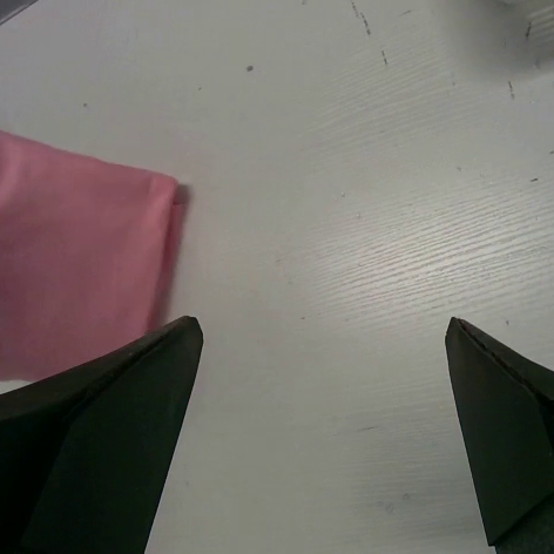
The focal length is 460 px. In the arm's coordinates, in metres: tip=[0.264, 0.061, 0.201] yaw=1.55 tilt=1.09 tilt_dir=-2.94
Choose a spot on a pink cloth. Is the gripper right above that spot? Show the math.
Pink cloth: at (74, 234)
Going straight down, the gripper lands at: (437, 342)
Offset right in the image ≈ -0.296 m
Offset up in the image ≈ 0.090 m
Image right, in the arm's axes = (cos(yaw), sin(yaw)) = (cos(1.55), sin(1.55)) = (0.021, 1.000)
Image up, in the arm's axes = (-sin(yaw), cos(yaw)) = (-1.000, 0.021)
Move = offset right × image right + offset up × image up = -0.296 × (0.021, 1.000) + 0.090 × (-1.000, 0.021) = (-0.096, -0.294) m
Target = tip + move = (0.264, 0.061) + (-0.096, -0.294) = (0.168, -0.233) m
Distance to move = √((-0.096)² + (-0.294)²) = 0.309 m
Lined up (within 0.02 m)? 0.309 ≥ 0.02, so no
